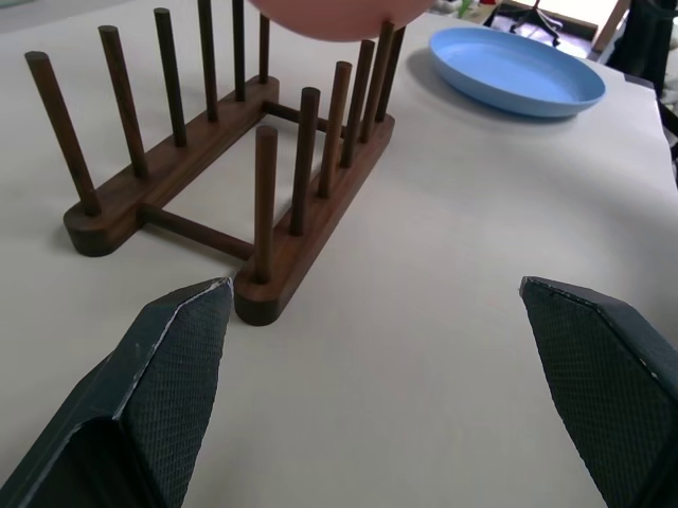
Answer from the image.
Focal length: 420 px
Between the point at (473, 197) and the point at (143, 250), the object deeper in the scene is the point at (473, 197).
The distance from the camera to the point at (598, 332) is 73 mm.
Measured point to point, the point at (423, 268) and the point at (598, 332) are 169 mm apart.
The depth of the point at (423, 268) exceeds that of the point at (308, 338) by 44 mm.
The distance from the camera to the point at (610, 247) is 284 mm.
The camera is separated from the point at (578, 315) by 79 mm.
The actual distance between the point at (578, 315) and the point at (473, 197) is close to 233 mm.
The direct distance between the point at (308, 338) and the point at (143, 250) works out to 100 mm.
